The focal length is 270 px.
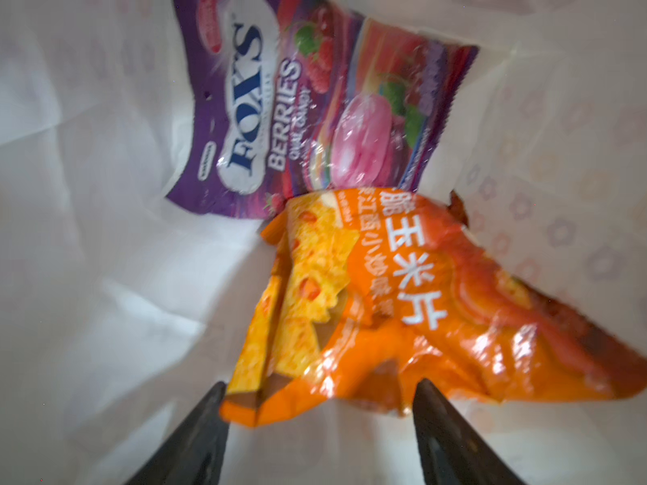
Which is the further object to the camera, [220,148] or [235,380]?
[220,148]

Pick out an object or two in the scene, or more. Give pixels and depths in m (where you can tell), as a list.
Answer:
- orange packet (396, 314): 0.116 m
- purple candy packet (291, 105): 0.158 m
- bag (60, 210)

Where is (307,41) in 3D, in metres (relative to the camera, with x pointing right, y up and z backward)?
(-0.009, 0.103, -0.146)

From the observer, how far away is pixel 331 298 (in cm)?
11.4

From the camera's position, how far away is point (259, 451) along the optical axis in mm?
120

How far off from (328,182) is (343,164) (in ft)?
0.047

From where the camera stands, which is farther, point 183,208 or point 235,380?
point 183,208

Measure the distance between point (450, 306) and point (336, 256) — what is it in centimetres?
5.3

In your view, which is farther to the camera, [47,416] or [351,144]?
[351,144]

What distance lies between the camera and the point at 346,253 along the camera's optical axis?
0.134m

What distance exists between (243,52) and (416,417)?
0.181 m

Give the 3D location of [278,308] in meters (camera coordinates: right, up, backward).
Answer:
(-0.019, -0.026, -0.117)

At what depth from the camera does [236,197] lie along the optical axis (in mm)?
180

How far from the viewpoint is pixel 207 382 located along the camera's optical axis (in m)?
0.129

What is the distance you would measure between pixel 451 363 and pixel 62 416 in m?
0.160

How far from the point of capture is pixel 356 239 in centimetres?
14.0

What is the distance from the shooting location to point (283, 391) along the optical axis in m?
0.093

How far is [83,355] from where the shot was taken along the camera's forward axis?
0.125 m
